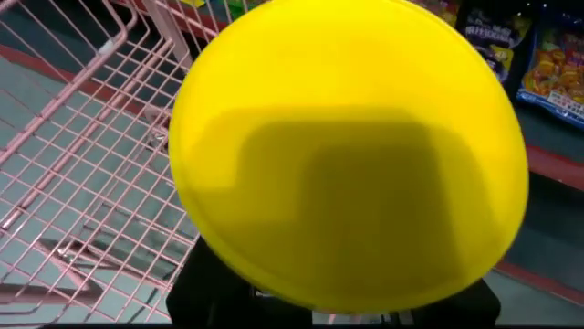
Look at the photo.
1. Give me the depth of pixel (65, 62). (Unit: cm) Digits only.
92.3
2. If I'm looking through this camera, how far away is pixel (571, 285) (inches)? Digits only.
32.1
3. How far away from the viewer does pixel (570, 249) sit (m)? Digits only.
0.847
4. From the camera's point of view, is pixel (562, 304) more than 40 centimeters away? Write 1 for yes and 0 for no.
1
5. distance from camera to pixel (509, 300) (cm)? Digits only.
84.7
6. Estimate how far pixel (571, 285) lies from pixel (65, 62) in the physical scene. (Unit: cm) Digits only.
162.6
